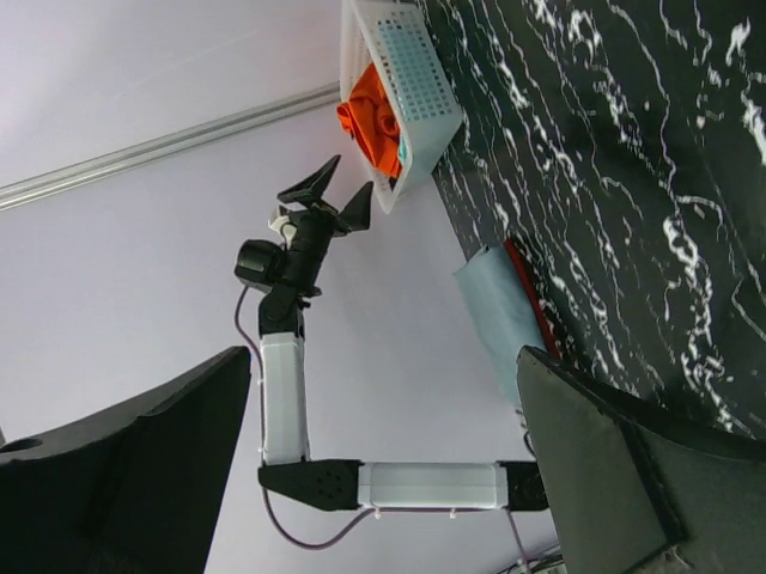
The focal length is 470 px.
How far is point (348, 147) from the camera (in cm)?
96.8
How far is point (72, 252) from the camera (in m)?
0.889
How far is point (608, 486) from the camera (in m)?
0.088
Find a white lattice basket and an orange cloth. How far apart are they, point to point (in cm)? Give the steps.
White lattice basket: at (384, 32), depth: about 65.2 cm
Orange cloth: at (365, 116), depth: about 70.6 cm
Gap in the image plane: about 10.2 cm
Depth gap = 70.6 - 65.2 = 5.4 cm
Total distance = sqrt(gap in the image plane^2 + depth gap^2) = sqrt(10.2^2 + 5.4^2) = 11.5 cm
